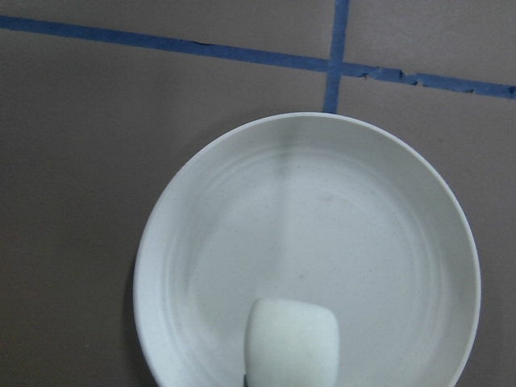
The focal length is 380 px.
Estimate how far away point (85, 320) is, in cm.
24.1
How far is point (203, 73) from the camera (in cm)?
26.7
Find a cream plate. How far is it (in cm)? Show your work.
Position in the image: (309, 207)
Opposite edges: (139, 249), (475, 249)
Apparent size = 475 - 139 = 336 px
Real size ~ 20.2 cm
Distance = focal length * real size / apparent size = 380 * 20.2 / 336 = 22.8 cm
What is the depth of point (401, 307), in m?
0.243
